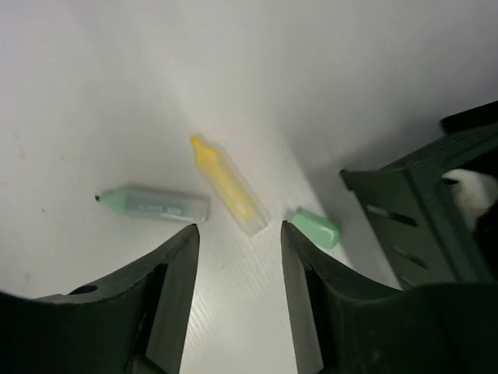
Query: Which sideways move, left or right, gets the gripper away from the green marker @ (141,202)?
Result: right
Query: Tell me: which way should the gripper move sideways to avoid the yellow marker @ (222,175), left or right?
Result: right
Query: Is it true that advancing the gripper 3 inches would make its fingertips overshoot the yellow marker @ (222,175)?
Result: No.
